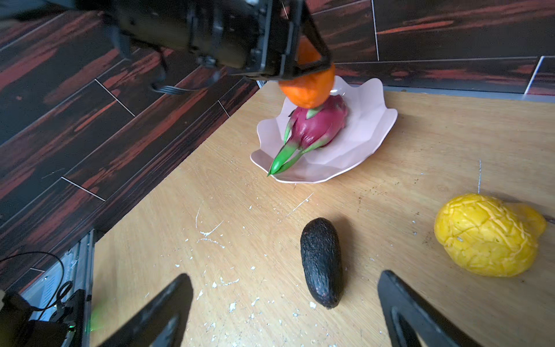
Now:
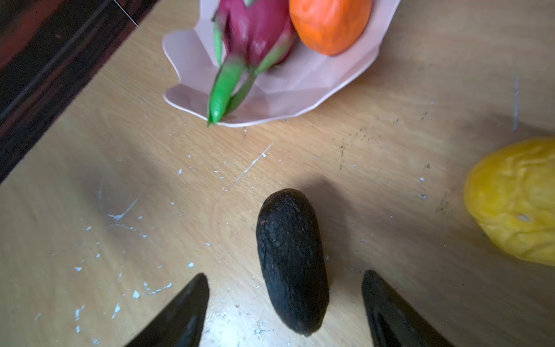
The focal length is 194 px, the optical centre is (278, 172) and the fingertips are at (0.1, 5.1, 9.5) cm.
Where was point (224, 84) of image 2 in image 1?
[283, 155]
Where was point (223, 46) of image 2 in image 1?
[289, 134]
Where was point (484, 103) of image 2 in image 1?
[457, 175]
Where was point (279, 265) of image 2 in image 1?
[313, 258]
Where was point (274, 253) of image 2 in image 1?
[311, 251]
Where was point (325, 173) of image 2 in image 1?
[347, 214]
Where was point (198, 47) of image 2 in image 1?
[276, 130]
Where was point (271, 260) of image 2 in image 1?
[309, 255]
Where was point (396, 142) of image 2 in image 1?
[396, 196]
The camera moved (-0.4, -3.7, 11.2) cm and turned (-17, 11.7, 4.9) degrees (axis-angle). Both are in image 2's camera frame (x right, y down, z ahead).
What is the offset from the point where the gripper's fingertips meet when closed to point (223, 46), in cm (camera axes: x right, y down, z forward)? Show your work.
Same point in image 1: (289, 134)
Lens distortion: small, but non-square pixels can throw off triangulation
Depth by eye: about 18.8 cm
Right of the camera: about -5.4 cm
Down from the camera: about -11.4 cm
From the fingertips = (right, down, depth) - fingertips = (-5.4, -11.4, 18.8) - (0.1, 5.1, 9.5) = (-5.5, -16.5, 9.3) cm
Between the fingers? no
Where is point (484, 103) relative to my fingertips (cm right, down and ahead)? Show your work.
Same point in image 1: (457, 175)
Lens distortion: small
With the camera's turn undone = (457, 175) rotated by (17, -11.7, -4.9) degrees = (398, 107)
Disparity in x = 398 - 484 = -86 px
Pixels from centre = 398 - 278 = 120 px
Depth = (focal length * move right - pixels from centre * move ahead) / disparity = (194 * (-0.4) - 120 * 11.2) / (-86) = (-77.6 - 1344) / (-86) = -1421.6 / (-86) = 16.5 cm
Right of the camera: about 17.5 cm
Down from the camera: about -5.4 cm
From the fingertips = (right, down, depth) - fingertips = (17.5, -5.4, 16.5) - (0.1, 5.1, 9.5) = (17.4, -10.5, 7.0) cm
Between the fingers? no
